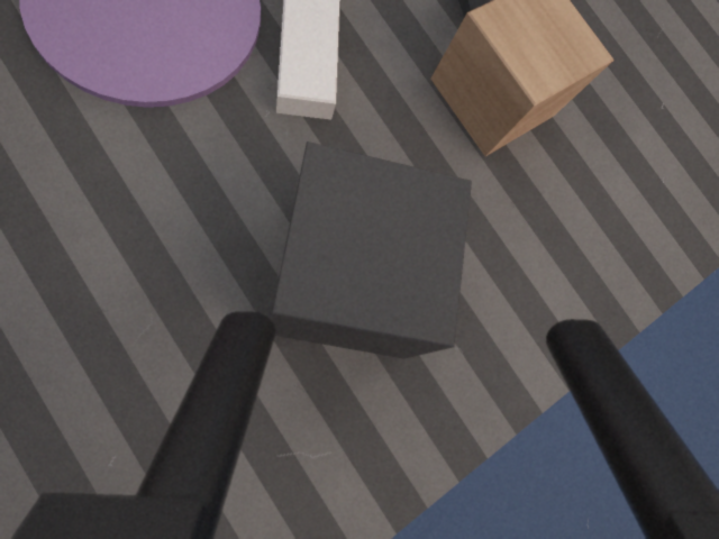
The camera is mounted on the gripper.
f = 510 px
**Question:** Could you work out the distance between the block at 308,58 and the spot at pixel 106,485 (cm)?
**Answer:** Around 17.7 centimetres.

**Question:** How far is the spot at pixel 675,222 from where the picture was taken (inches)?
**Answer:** 9.7 inches, roughly.

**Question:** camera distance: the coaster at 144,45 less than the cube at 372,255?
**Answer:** no

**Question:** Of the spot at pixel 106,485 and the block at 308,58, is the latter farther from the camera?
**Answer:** yes

